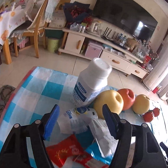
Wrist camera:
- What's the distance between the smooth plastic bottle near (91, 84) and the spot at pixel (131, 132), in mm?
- 100 mm
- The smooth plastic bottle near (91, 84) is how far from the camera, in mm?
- 138 mm
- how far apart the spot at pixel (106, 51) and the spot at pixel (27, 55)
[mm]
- 1246 mm
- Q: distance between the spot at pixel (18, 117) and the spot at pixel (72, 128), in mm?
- 135 mm
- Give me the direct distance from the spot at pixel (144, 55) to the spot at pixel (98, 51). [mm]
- 895 mm
